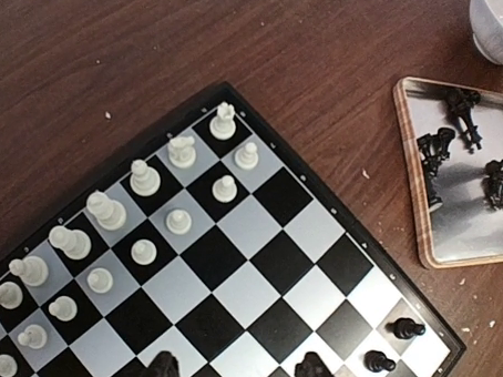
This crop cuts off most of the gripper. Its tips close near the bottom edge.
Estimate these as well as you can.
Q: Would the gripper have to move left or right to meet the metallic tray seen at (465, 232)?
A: Right, I think.
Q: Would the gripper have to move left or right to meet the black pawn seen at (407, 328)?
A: Right, I think.
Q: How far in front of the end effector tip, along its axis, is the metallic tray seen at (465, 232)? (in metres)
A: Roughly 0.173 metres.
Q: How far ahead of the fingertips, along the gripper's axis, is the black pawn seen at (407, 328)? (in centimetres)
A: 9.9 centimetres more.
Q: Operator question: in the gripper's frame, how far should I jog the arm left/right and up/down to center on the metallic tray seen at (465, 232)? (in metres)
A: It's 0.197 metres right and 0.072 metres down in the gripper's frame.
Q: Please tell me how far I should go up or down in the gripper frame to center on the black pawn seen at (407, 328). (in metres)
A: The gripper's vertical error to the black pawn seen at (407, 328), expressed in its own frame, is 0.101 metres down.
